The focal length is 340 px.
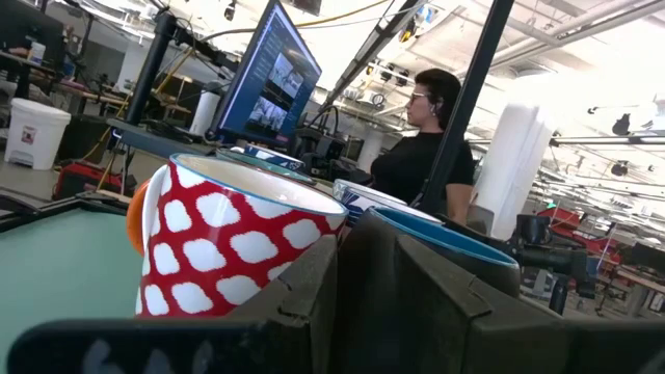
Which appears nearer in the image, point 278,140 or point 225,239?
point 225,239

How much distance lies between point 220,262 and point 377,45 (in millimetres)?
3552

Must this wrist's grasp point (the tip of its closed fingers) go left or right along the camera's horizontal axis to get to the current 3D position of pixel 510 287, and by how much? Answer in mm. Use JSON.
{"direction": "right", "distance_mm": 66}

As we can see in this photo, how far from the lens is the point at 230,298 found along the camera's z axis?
12.4cm

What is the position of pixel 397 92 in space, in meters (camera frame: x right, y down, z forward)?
(0.989, -1.554, 5.374)

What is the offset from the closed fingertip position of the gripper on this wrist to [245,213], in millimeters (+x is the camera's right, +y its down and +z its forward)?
(-42, -11, 10)

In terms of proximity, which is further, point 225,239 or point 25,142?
point 25,142

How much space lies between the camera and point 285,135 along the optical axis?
154.0 centimetres

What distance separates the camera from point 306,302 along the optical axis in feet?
0.207

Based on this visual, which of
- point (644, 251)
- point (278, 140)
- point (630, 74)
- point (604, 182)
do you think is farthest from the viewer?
point (604, 182)

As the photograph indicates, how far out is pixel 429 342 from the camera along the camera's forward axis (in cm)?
7.7

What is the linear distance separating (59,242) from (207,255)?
55.9 cm

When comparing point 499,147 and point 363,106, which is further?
point 363,106

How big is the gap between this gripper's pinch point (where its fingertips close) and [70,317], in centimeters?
42.2

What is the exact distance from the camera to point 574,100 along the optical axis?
13.127 feet

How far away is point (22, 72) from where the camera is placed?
3343 mm

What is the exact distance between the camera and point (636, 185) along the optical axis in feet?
14.829

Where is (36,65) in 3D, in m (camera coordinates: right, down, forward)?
(-2.981, -1.239, 3.323)

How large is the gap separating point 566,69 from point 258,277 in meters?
4.702

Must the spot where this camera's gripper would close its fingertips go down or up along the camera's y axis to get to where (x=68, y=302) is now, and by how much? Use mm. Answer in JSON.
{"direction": "down", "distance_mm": 115}

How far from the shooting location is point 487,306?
0.202 ft

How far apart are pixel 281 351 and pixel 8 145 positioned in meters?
4.100

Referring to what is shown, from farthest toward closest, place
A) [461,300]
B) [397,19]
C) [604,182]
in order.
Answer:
[604,182]
[397,19]
[461,300]

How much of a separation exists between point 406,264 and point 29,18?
15.299 feet

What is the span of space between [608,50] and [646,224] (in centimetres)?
265.2

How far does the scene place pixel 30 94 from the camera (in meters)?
3.498

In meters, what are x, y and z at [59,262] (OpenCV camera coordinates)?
(-0.389, 0.102, 0.469)
